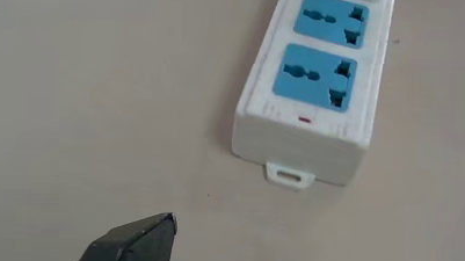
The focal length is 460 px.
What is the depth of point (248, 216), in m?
0.206
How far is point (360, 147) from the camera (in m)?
0.192
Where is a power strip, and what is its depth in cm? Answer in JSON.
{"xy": [303, 123], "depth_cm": 19.1}
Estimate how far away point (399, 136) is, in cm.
23.8
